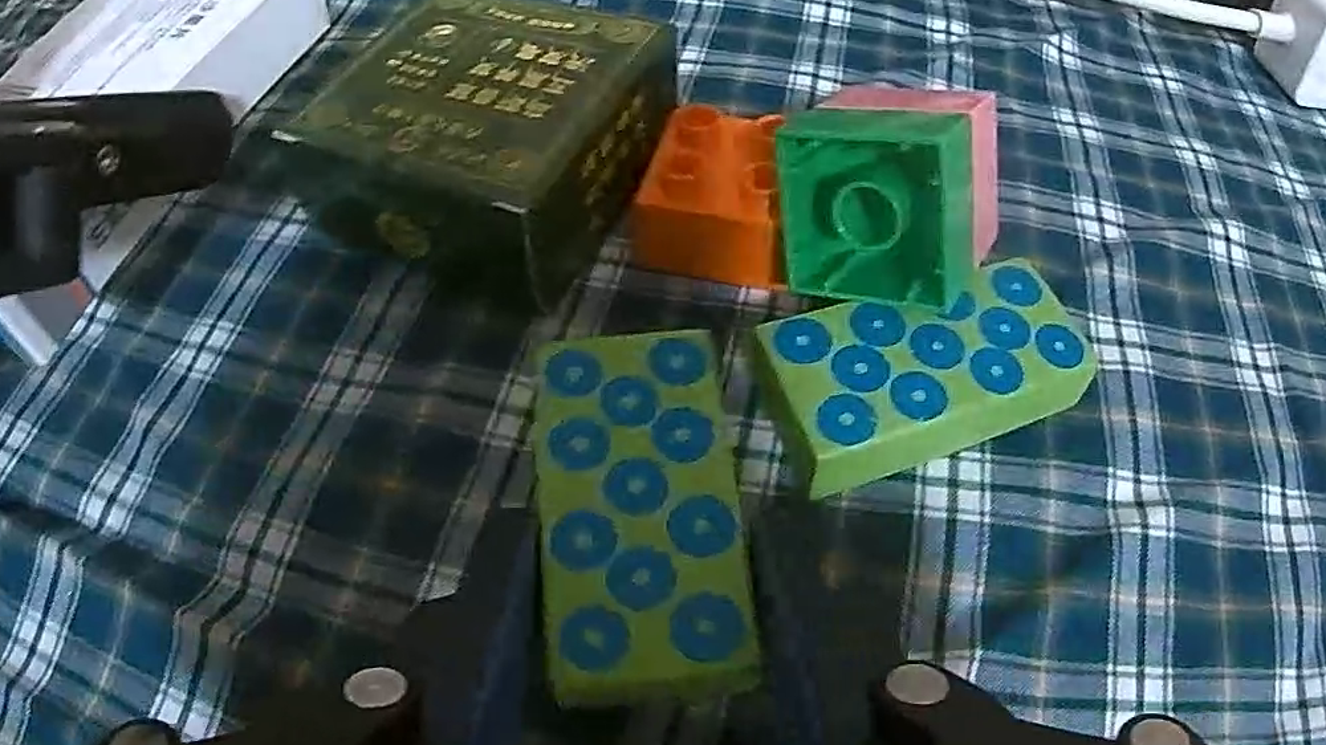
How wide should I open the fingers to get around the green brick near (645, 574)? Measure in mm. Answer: 28
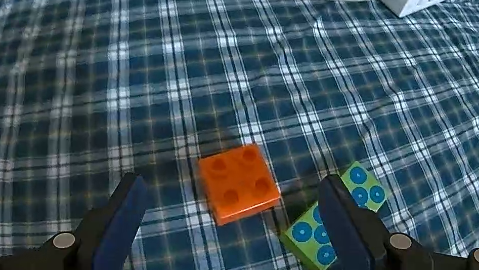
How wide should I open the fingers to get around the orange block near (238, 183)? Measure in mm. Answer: 32
